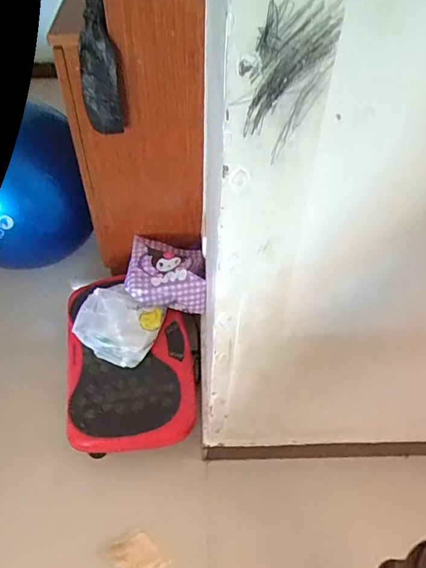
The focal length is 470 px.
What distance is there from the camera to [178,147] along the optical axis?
127.6cm

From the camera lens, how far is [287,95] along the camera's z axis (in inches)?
19.03

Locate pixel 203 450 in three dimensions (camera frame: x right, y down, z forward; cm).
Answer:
(-2.7, 43.9, 124.3)

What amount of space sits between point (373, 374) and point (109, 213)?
2.791ft

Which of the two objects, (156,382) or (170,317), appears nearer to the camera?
(156,382)

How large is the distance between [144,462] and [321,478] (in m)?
0.47

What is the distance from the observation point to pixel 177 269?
1316mm

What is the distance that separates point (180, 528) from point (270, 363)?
52.1cm

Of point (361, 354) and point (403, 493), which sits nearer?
point (361, 354)

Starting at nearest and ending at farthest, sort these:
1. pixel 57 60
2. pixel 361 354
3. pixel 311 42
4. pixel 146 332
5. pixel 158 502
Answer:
pixel 311 42, pixel 361 354, pixel 57 60, pixel 158 502, pixel 146 332

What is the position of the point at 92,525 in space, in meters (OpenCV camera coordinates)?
(-0.291, 0.585, 1.135)

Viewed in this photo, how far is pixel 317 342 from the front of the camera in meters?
0.88

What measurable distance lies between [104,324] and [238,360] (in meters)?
0.54

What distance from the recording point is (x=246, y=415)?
3.529 feet

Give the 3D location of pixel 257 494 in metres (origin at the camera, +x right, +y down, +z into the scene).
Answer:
(0.113, 0.537, 1.208)

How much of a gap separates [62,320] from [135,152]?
704 millimetres

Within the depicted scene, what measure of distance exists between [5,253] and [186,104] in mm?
773

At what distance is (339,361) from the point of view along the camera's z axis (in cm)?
94.0

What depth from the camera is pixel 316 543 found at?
3.788ft

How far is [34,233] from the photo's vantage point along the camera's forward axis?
1495mm

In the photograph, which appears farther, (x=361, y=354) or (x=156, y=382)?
(x=156, y=382)

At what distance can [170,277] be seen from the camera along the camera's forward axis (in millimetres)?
1314

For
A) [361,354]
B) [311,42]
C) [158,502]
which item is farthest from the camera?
[158,502]
